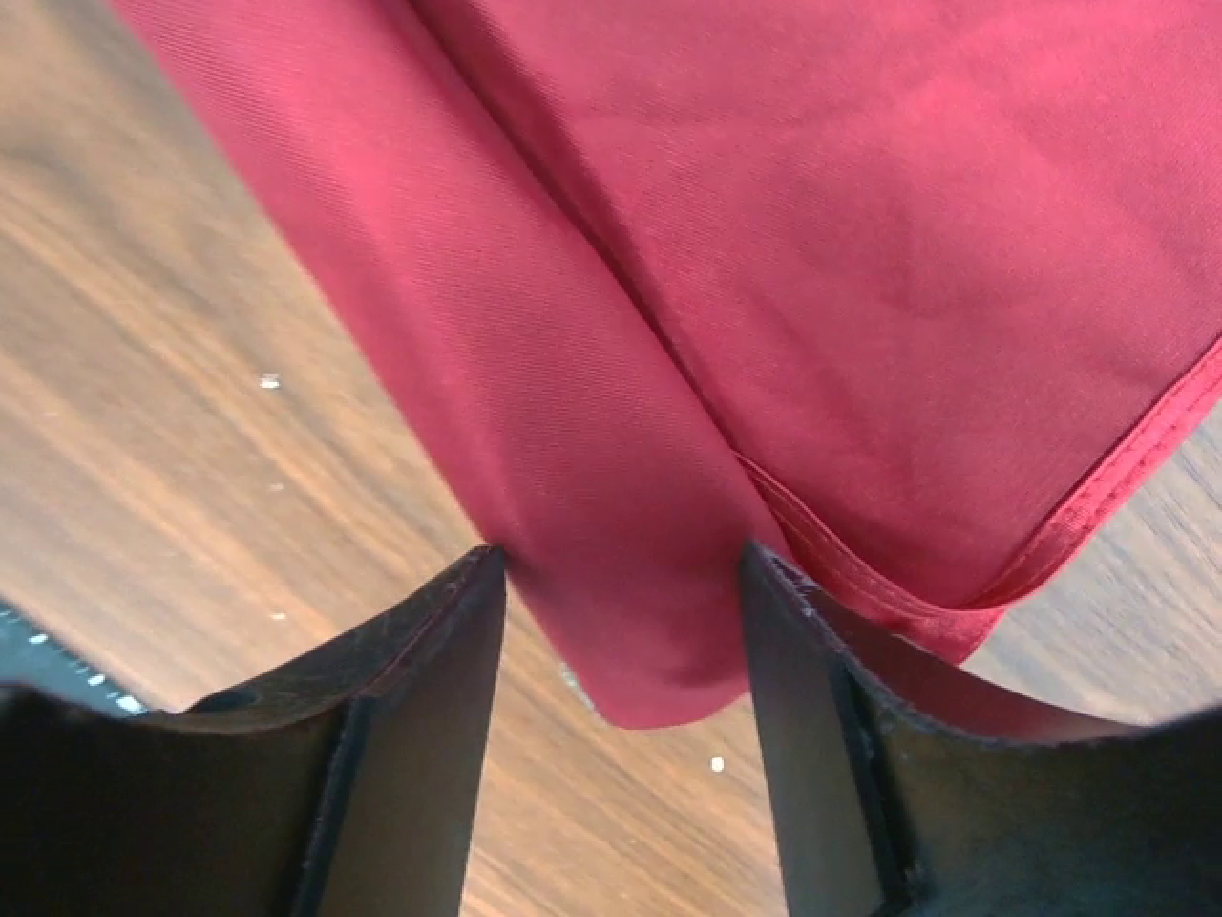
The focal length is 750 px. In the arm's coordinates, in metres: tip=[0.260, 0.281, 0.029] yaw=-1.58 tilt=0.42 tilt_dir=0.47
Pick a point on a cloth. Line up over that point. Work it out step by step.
Cloth: pixel (837, 281)
Going straight down, the gripper lands at: (621, 555)
Offset right in the picture ≈ 0.037 m
Offset up in the picture ≈ 0.053 m
Picture right, in the arm's axes = (cos(yaw), sin(yaw)) = (cos(-1.58), sin(-1.58)) = (-0.009, -1.000)
Picture up, in the arm's axes = (-sin(yaw), cos(yaw)) = (1.000, -0.009)
Move = offset right × picture right + offset up × picture up = 0.037 × (-0.009, -1.000) + 0.053 × (1.000, -0.009) = (0.053, -0.037) m
Goal = tip + move = (0.260, 0.281) + (0.053, -0.037) = (0.313, 0.244) m
Distance to move = √(0.053² + (-0.037)²) = 0.065 m
Already lined up (within 0.02 m)? 0.065 ≥ 0.02, so no
